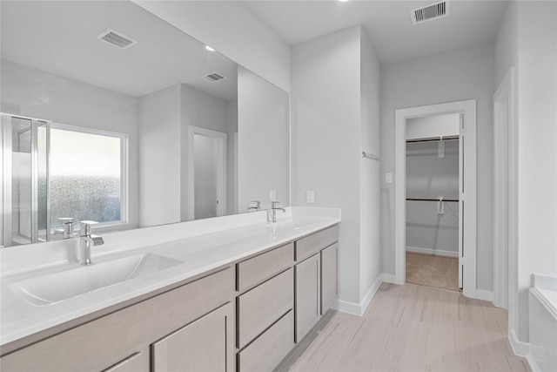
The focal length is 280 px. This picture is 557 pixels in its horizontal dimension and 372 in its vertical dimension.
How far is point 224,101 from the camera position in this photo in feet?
6.88

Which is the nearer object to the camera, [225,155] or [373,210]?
[225,155]

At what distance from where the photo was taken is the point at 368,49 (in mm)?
2848

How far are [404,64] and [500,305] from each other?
2.75 m

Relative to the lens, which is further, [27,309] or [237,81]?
[237,81]

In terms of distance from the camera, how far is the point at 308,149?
9.25 feet

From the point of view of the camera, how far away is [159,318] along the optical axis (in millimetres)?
1009

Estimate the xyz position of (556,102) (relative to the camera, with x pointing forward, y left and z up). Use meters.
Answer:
(1.89, -1.87, 0.56)

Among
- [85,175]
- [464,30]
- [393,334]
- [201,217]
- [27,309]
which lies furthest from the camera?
[464,30]

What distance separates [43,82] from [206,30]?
111 cm

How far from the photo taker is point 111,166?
1.43 metres

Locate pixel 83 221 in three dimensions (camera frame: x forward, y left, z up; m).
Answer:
(1.26, 0.87, -0.16)

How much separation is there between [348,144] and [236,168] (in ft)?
3.53

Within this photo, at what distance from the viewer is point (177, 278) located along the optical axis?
3.43 feet

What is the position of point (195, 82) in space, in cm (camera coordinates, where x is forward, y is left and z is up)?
(189, 56, 69)

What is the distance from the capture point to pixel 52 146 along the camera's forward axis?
1194 millimetres

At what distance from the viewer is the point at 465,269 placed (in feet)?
9.84

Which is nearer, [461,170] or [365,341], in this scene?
[365,341]

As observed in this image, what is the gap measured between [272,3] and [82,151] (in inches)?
72.8

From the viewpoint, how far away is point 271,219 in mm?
2504

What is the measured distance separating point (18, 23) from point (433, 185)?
515 centimetres

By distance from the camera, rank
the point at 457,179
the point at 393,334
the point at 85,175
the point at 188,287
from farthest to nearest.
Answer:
the point at 457,179
the point at 393,334
the point at 85,175
the point at 188,287

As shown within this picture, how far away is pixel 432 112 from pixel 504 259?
5.41ft
